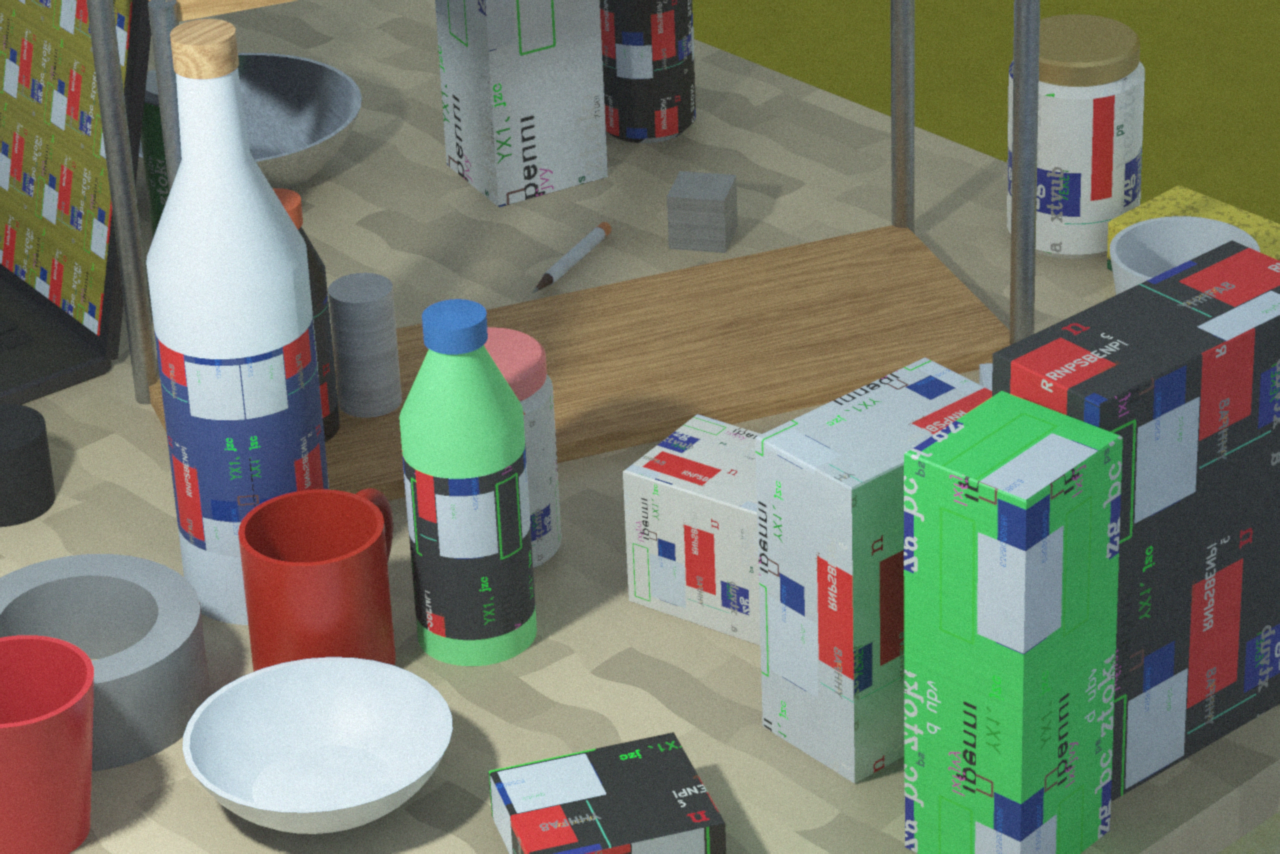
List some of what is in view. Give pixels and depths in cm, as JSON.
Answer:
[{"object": "pen", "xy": [574, 255], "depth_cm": 211.4}]

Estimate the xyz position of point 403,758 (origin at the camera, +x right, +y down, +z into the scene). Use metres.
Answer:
(-0.109, 0.153, 1.683)

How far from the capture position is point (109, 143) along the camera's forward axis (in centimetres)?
191.7

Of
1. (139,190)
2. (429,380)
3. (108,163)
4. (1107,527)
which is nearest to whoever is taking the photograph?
(1107,527)

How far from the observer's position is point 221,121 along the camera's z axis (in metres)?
1.690

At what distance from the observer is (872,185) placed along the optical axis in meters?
2.193

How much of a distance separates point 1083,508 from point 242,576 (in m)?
0.465

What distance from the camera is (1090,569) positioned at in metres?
1.540

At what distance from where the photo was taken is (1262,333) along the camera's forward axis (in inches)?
62.51

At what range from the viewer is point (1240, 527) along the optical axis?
1.632 m

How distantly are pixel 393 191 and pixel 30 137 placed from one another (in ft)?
0.815

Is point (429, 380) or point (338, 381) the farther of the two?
point (338, 381)

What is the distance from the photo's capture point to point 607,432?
75.91 inches

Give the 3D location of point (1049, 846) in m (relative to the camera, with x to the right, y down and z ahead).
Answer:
(0.178, 0.182, 1.589)

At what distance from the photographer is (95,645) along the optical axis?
5.824 ft

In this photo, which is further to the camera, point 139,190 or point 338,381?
point 139,190

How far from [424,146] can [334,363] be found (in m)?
0.296

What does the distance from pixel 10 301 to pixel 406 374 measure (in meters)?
0.252
